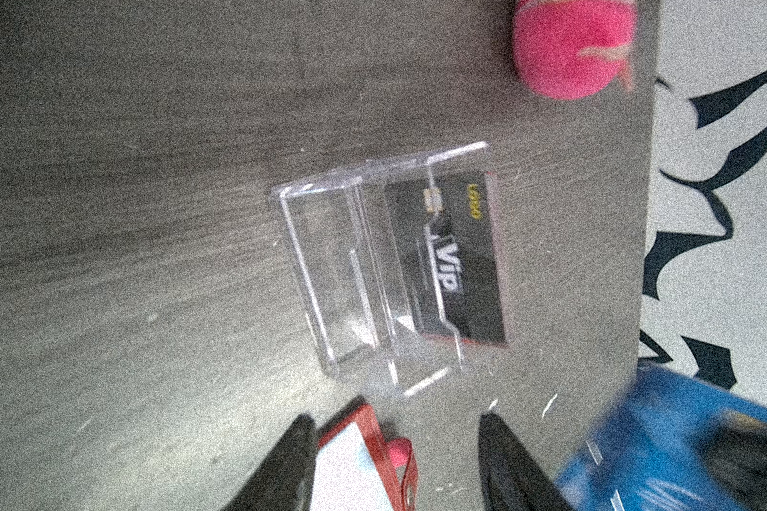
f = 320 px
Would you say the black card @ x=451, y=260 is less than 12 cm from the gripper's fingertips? yes
